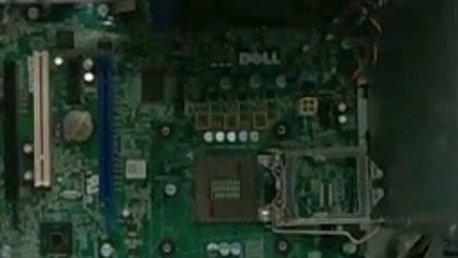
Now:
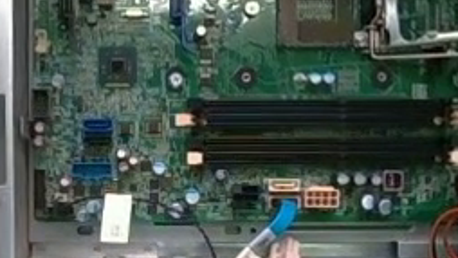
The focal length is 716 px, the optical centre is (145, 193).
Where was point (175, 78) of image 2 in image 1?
[106, 249]
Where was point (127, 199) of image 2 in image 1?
out of view
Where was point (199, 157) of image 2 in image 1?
out of view
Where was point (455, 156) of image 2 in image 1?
out of view
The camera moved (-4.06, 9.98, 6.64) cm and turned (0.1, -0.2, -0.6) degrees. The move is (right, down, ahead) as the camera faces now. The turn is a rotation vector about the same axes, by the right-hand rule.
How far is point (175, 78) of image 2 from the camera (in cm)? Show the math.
In image 1: (106, 249)
Lens distortion: small
Corrected for the turn = (106, 249) rotated by (-0.1, 0.2, 0.6) degrees = (108, 250)
Disparity in y = 250 - 78 = 172 px
Pixels from centre = 250 - 193 = 57 px
Depth = (focal length * move down - pixels from centre * move ahead) / disparity = (716 * 9.98 - 57 * 6.64) / 172 = (7145.68 - 378.48) / 172 = 6767.2 / 172 = 39.3 cm
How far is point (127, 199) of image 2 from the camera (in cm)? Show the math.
In image 1: out of view, so can't triangulate
Depth by eye: about 34.2 cm
